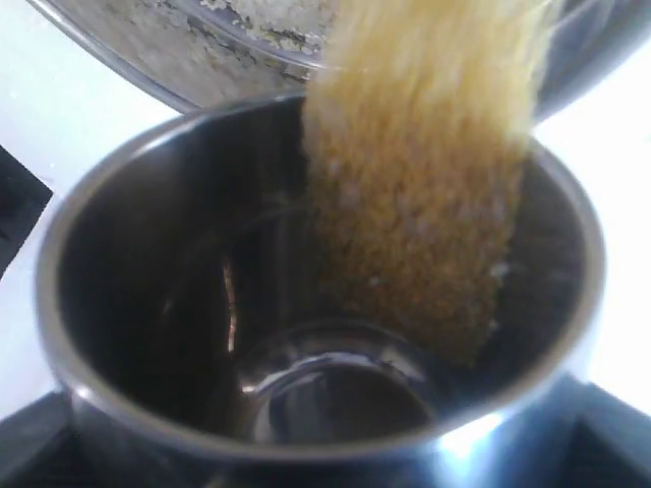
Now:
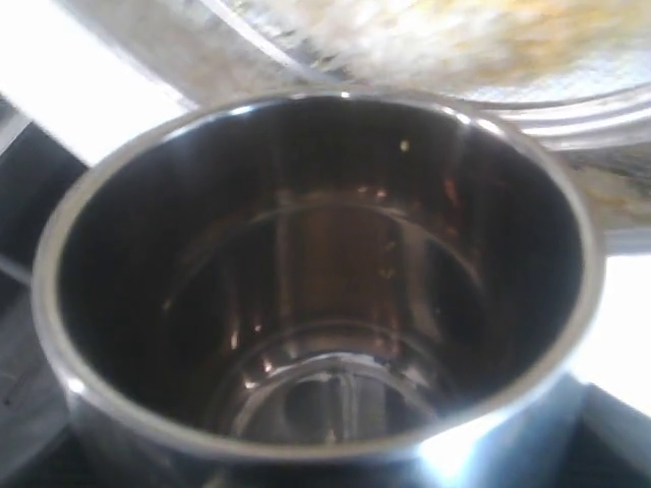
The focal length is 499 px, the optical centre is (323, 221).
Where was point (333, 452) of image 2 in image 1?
on the gripper
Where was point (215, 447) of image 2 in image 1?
on the gripper
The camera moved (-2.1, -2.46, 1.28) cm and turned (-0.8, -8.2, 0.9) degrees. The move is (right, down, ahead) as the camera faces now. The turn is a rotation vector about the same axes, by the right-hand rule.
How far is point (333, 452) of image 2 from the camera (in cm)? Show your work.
Same point in image 1: it moves with the camera, so can't triangulate
Estimated depth ≈ 6.0 cm
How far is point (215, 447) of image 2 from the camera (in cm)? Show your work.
Same point in image 1: it moves with the camera, so can't triangulate
Estimated depth ≈ 5.9 cm
